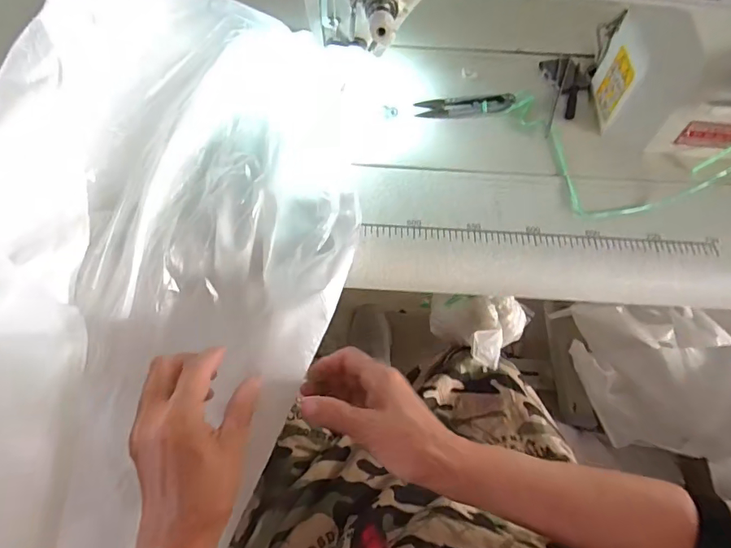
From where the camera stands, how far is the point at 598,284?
0.384 metres

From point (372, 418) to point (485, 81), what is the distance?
0.358m

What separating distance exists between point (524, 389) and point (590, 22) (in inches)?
15.59

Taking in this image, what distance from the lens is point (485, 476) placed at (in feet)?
1.000

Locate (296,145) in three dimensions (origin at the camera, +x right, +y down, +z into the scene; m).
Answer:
(-0.062, -0.113, 0.408)

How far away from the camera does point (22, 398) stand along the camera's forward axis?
11.31 inches

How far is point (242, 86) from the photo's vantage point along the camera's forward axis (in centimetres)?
42.7

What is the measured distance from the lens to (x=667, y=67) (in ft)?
1.204

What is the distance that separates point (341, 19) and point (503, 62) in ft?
0.693

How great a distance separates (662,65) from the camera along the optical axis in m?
0.369

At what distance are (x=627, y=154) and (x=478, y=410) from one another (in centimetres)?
29.7

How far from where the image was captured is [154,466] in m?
0.280

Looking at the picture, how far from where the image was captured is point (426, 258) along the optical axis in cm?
37.6

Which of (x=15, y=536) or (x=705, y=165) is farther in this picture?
(x=705, y=165)

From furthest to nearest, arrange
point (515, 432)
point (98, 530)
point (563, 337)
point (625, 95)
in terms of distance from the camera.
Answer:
point (563, 337), point (515, 432), point (625, 95), point (98, 530)

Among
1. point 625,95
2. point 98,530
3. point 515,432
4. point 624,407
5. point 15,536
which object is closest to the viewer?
point 15,536

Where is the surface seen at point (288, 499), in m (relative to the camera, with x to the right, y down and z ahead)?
(-0.069, 0.202, 0.411)

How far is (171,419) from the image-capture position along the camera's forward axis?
0.283 metres

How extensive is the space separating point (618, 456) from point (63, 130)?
962mm

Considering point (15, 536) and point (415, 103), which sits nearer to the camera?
point (15, 536)

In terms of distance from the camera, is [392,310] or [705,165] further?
[392,310]

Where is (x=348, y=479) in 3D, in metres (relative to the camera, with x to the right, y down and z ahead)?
(-0.016, 0.191, 0.430)

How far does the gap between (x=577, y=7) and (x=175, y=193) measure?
0.435 meters
